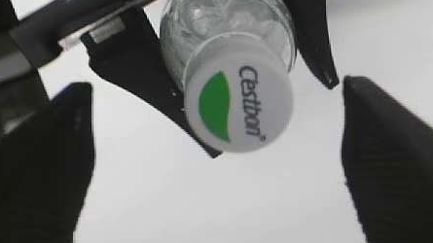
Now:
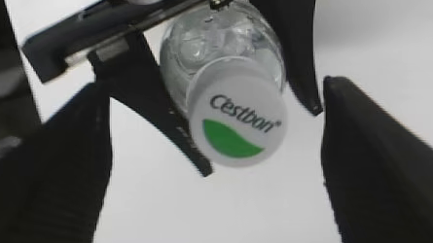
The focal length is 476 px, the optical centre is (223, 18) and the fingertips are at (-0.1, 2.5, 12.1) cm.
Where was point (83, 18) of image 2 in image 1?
out of view
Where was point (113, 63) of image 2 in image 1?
[108, 44]
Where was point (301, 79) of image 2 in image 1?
[314, 51]
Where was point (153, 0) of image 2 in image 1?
out of view
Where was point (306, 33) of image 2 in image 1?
[317, 1]
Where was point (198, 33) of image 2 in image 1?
[198, 7]
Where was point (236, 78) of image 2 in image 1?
[237, 56]
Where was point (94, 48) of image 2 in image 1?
[89, 28]
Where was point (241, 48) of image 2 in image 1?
[246, 21]
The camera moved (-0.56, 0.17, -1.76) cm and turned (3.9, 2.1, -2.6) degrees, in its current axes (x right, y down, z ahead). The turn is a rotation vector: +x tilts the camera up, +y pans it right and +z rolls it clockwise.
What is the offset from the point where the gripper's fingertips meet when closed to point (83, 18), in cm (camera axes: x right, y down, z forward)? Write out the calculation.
Same point in image 1: out of view, so can't triangulate
Estimated depth: about 19.8 cm
Right of the camera = (x - centre x) * depth / focal length = (83 - 223) * 19.8 / 476 = -5.8 cm
Down from the camera = (y - centre y) * depth / focal length = (18 - 18) * 19.8 / 476 = 0.0 cm
From the fingertips = (right, down, depth) - fingertips = (-5.8, 0.0, 19.8) - (-0.1, 2.5, 12.1) = (-5.7, -2.5, 7.7) cm
Between the fingers? no
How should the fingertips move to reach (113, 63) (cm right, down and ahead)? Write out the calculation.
Same point in image 1: (108, 44)
Lens distortion: small
Corrected for the turn = (108, 44) rotated by (-3.9, -2.1, 2.6) degrees = (87, 71)
Parallax in x = 87 - 113 = -26 px
Pixels from centre = 87 - 223 = -136 px
Depth = (focal length * move right - pixels from centre * move ahead) / parallax = (476 * (-0.56) - (-136) * (-1.76)) / (-26) = (-266.56 - 239.36) / (-26) = -505.92 / (-26) = 19.5 cm
Right of the camera = (x - centre x) * depth / focal length = (113 - 223) * 19.5 / 476 = -4.5 cm
Down from the camera = (y - centre y) * depth / focal length = (63 - 18) * 19.5 / 476 = 1.8 cm
From the fingertips = (right, down, depth) - fingertips = (-4.5, 1.8, 19.5) - (-0.1, 2.5, 12.1) = (-4.4, -0.7, 7.4) cm
Between the fingers? no
